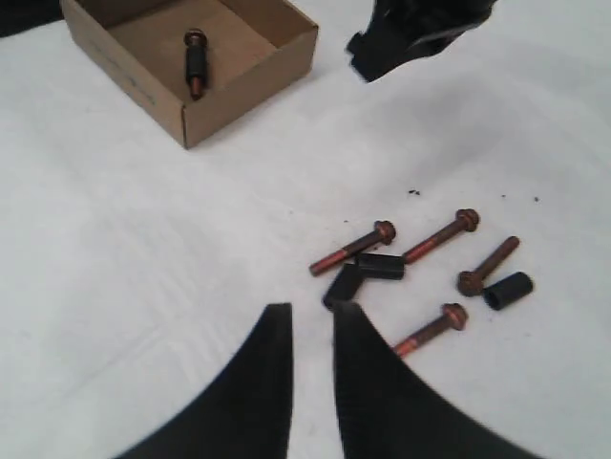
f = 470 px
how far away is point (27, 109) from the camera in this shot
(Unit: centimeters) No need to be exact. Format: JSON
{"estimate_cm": 37}
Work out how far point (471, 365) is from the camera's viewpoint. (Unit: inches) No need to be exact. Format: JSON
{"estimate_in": 13}
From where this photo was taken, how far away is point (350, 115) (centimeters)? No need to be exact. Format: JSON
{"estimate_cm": 43}
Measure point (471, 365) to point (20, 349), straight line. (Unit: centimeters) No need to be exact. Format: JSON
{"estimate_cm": 29}
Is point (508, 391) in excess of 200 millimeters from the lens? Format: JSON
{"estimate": true}
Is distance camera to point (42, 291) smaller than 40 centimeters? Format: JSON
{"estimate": true}
